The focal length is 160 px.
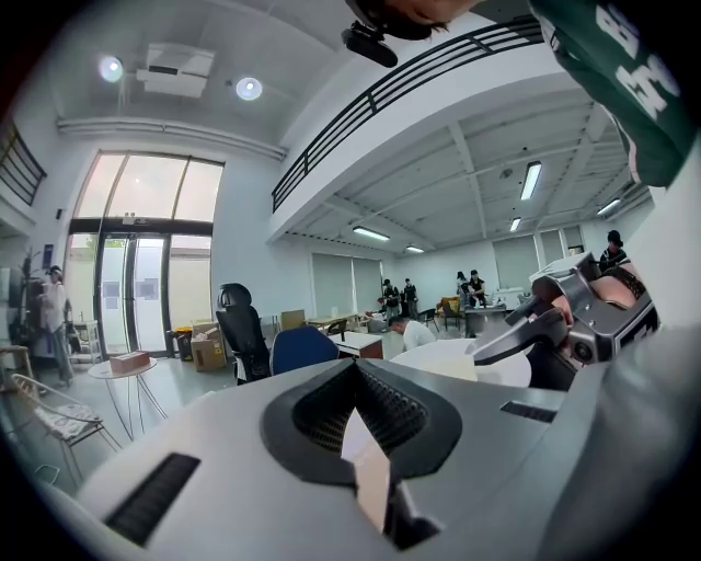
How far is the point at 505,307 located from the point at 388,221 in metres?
2.927

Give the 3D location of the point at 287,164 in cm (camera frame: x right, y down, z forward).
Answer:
(-158.2, -279.0, 338.3)

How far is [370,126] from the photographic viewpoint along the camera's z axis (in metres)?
1.368

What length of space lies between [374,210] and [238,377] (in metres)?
3.295

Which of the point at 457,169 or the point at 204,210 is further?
the point at 204,210

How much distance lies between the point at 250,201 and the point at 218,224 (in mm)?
911

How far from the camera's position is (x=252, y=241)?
3.255m

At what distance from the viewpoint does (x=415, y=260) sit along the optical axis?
5854 mm

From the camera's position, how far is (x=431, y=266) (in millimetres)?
5547

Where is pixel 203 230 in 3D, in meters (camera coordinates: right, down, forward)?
(-3.141, -1.034, 2.695)

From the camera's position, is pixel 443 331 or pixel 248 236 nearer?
pixel 248 236

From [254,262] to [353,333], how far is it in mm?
2661

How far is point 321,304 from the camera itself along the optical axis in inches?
173.43

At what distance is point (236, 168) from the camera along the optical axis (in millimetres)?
2970

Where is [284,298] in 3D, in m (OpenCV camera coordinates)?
(-1.585, 0.436, 3.644)

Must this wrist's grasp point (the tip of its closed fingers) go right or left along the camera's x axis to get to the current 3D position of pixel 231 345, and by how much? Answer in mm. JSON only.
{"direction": "left", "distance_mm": 924}

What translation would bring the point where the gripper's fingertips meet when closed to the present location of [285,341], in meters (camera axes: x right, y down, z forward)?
(-0.415, 0.319, 0.813)

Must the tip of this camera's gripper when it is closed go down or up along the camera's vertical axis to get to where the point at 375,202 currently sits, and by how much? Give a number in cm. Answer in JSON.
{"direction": "up", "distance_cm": 146.3}

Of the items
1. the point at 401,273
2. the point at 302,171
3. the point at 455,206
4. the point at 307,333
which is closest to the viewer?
the point at 307,333

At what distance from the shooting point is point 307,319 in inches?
156.20

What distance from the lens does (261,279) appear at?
10.896ft

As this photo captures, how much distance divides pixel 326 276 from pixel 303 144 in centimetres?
335.6

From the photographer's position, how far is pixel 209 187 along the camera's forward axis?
9.116 ft

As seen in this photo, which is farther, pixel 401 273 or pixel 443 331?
pixel 401 273

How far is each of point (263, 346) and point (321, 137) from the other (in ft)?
10.099

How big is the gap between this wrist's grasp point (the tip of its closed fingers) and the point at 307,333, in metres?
1.016

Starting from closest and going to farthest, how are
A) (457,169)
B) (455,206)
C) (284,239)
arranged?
(457,169) → (455,206) → (284,239)
